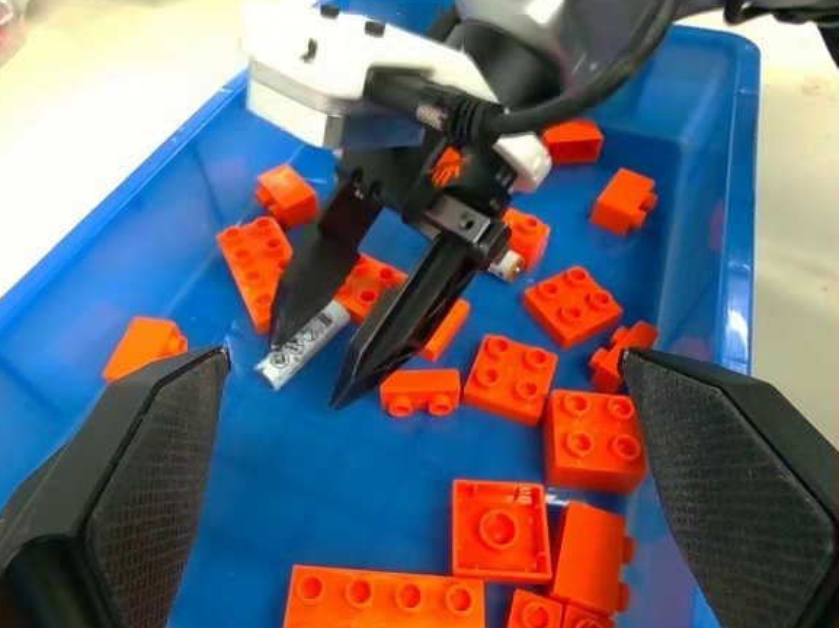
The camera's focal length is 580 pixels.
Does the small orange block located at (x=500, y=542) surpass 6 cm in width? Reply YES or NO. NO
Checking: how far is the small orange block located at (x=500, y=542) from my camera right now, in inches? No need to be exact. From where the picture was taken, the small orange block located at (x=500, y=542) is about 7 in away.
